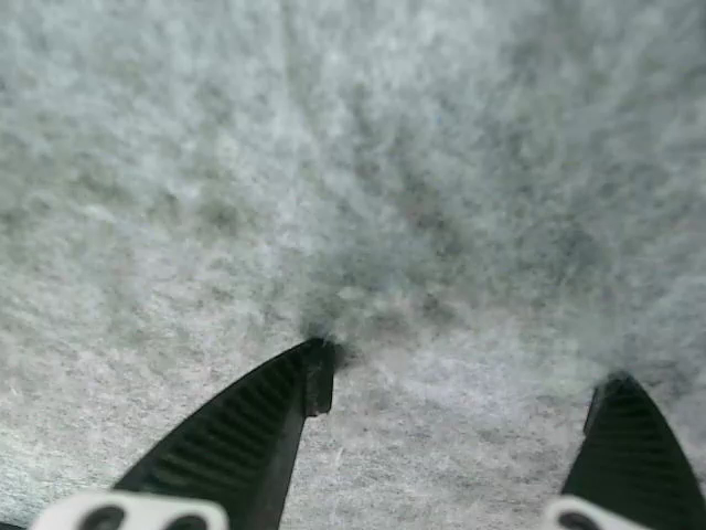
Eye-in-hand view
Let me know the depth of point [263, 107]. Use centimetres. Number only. 6.8
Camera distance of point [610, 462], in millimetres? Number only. 84
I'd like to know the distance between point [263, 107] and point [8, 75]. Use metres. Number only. 0.036
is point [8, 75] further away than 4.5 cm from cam Yes
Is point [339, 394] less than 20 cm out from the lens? Yes
